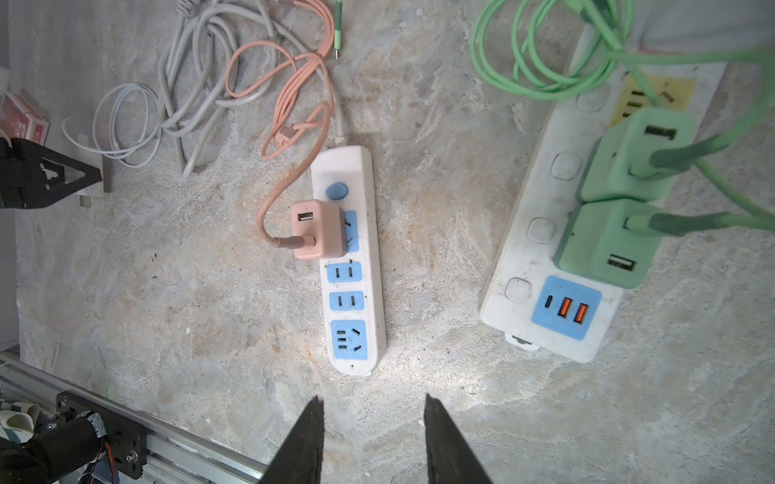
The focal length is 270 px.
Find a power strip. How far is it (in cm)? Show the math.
Pixel: (357, 269)
Edges: (320, 264), (379, 259)
Size in pixels = √((379 - 320)² + (264 - 259)²) = 59 px
True size ≈ 5.5 cm
Distance from the camera = focal length × true size / size in pixels = 270 × 5.5 / 59 = 25.2 cm
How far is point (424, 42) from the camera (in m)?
0.242
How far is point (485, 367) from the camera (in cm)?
24.0
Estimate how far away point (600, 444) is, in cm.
21.5
